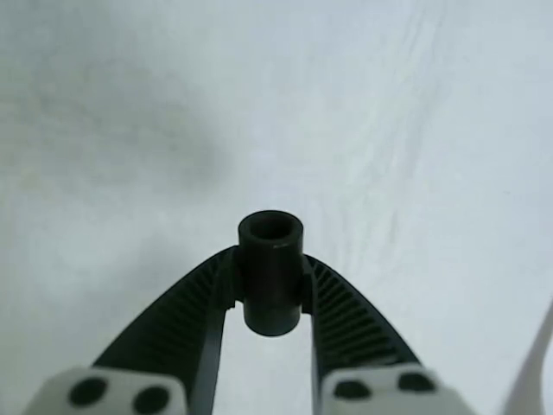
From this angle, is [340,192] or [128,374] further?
[340,192]

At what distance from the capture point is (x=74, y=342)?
0.592 ft

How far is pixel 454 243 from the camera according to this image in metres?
0.189

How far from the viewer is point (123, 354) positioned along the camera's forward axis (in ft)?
0.275

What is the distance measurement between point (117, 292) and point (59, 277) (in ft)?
0.084

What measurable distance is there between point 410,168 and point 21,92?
6.77 inches

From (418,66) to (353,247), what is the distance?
8.7cm

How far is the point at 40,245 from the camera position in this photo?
0.565 feet

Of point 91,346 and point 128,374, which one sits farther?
point 91,346

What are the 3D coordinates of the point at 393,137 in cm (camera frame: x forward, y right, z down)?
(17.9, 5.0, -3.2)

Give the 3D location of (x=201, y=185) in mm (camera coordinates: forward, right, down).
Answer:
(174, -37, -10)

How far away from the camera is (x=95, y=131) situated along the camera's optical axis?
0.547ft

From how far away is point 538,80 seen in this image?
0.594 ft

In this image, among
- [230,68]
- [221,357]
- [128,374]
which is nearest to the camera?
[128,374]

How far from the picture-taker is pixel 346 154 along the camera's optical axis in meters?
0.178

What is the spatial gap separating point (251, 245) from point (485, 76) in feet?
0.456

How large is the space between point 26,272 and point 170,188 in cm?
7.4

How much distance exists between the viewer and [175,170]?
172mm

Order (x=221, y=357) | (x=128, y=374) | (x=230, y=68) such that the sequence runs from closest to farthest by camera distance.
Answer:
1. (x=128, y=374)
2. (x=230, y=68)
3. (x=221, y=357)

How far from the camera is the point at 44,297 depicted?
0.176 metres

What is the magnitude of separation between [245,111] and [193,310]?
99 millimetres

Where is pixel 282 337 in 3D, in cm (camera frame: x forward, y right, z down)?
(18.9, -0.1, 6.3)

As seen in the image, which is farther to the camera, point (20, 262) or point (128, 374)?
point (20, 262)
